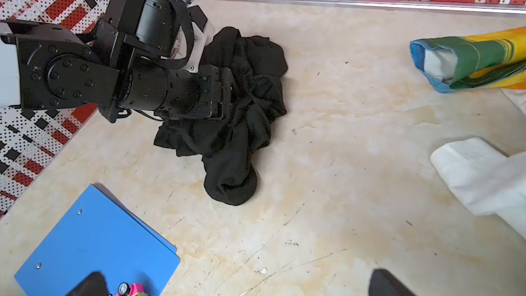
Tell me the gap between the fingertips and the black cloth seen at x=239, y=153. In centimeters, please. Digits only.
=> 28.4
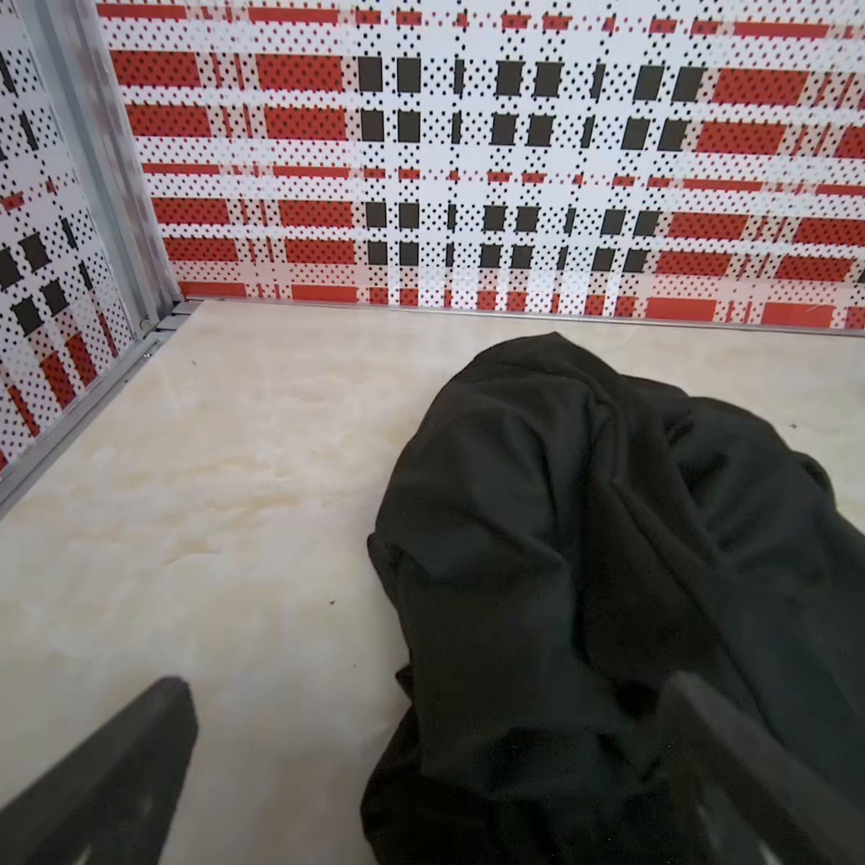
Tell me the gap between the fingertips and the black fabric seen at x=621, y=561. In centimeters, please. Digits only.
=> 8.3
